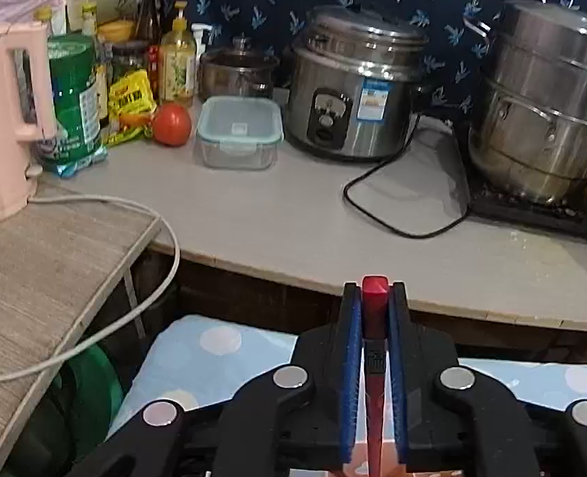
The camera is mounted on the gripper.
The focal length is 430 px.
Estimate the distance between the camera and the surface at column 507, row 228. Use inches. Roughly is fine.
26 inches
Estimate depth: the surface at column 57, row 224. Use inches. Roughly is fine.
20 inches
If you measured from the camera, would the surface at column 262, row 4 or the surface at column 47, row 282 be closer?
the surface at column 47, row 282
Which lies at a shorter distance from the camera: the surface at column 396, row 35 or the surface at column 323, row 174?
the surface at column 396, row 35
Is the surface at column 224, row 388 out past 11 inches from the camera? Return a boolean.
true
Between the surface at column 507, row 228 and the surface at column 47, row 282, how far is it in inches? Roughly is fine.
27 inches
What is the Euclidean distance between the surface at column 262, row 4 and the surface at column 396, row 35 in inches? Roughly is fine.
17 inches
